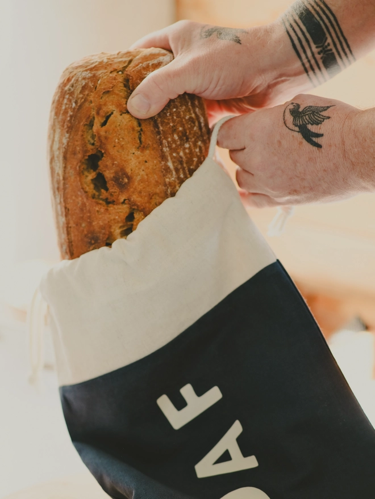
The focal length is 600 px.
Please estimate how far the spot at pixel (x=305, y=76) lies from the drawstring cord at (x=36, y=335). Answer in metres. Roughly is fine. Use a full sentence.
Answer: Going straight from the spot at pixel (x=305, y=76) to the drawstring cord at (x=36, y=335) covers 0.29 m.
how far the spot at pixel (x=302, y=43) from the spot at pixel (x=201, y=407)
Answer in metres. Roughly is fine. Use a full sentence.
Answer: In the real scene, the spot at pixel (x=302, y=43) and the spot at pixel (x=201, y=407) are separated by 0.28 m, point to point.
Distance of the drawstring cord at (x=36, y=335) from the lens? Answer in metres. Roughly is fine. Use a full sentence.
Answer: The depth of the drawstring cord at (x=36, y=335) is 0.47 m.
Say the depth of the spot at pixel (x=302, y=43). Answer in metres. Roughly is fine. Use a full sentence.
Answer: From where the picture was taken, the spot at pixel (x=302, y=43) is about 0.44 m away.
